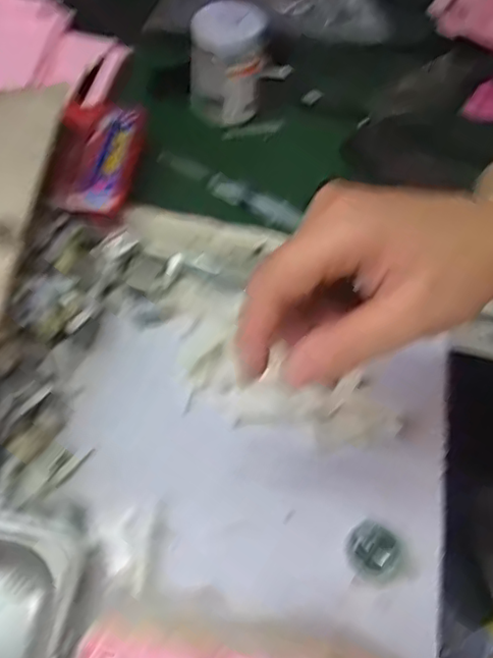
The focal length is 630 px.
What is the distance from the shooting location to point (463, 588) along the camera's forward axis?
39.13 inches

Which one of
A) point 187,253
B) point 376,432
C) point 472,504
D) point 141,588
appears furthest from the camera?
point 472,504

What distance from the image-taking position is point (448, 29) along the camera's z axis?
72.9cm

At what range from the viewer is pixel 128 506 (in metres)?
0.392

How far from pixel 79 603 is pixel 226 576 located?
3.23 inches

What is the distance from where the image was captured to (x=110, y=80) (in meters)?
0.593

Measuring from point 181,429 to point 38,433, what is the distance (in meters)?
0.092

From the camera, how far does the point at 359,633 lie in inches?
13.87

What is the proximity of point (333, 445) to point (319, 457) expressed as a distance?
1.3 cm

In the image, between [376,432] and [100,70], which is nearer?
[376,432]

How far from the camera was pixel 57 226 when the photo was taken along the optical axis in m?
0.459

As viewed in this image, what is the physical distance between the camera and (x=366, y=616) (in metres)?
0.362

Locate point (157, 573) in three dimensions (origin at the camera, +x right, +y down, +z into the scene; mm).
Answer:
(-51, 139, 362)

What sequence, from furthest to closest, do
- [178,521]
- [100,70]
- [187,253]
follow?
[100,70], [187,253], [178,521]

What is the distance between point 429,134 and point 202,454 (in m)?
0.354

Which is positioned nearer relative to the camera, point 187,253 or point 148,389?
point 148,389

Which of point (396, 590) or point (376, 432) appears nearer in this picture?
point (396, 590)

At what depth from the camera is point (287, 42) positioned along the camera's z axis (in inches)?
27.43

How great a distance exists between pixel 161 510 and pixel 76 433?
0.257 feet

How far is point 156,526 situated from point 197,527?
0.081 feet

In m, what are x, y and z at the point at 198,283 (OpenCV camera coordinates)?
(-0.038, -0.035, 0.487)

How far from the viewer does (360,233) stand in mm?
244

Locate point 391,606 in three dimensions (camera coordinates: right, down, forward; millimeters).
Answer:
(83, 158, 365)
